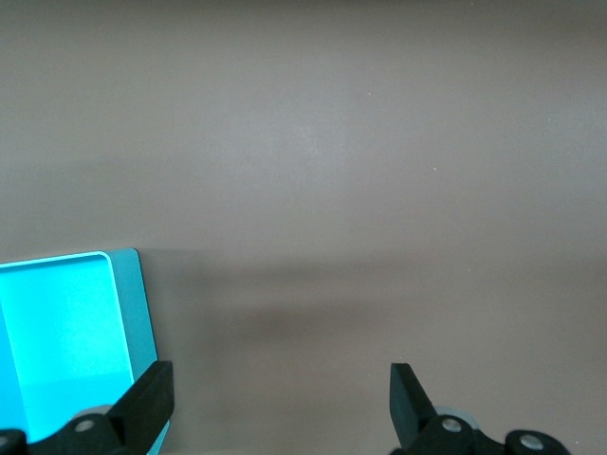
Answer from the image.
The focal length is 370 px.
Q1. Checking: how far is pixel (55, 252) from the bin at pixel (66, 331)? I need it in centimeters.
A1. approximately 12.7cm

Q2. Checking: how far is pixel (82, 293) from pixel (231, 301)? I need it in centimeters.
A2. approximately 23.6cm

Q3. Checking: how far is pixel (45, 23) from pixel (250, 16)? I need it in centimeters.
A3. approximately 30.3cm

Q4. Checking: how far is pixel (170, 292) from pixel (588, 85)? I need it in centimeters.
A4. approximately 73.2cm

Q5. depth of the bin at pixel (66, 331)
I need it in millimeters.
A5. approximately 579mm

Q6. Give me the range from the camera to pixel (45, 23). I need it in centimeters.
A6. approximately 53.9cm

